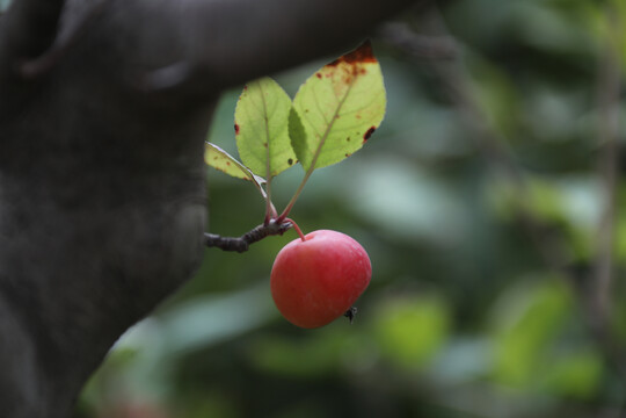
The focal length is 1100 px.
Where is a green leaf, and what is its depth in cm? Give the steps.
Location: (337, 109)
Edges: (303, 165), (371, 48)
Apparent span = √((371 − 303)² + (165 − 48)²) = 135 px
Actual span ≈ 3.5 cm
Depth = focal length × actual span ÷ apparent span = 1100 × 3.5 ÷ 135 = 28.5 cm
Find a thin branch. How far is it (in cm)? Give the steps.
Location: (246, 237)
Edges: (206, 245), (292, 225)
Apparent span = √((292 − 206)² + (245 − 225)²) = 88 px
Actual span ≈ 2.3 cm
Depth = focal length × actual span ÷ apparent span = 1100 × 2.3 ÷ 88 = 28.8 cm
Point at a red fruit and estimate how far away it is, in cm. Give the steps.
Location: (319, 278)
Edges: (278, 309), (361, 246)
Apparent span = √((361 − 278)² + (309 − 246)²) = 104 px
Actual span ≈ 2.8 cm
Depth = focal length × actual span ÷ apparent span = 1100 × 2.8 ÷ 104 = 29.6 cm
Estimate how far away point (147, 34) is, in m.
0.239
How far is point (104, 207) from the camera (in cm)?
26.0
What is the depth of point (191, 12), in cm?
23.2
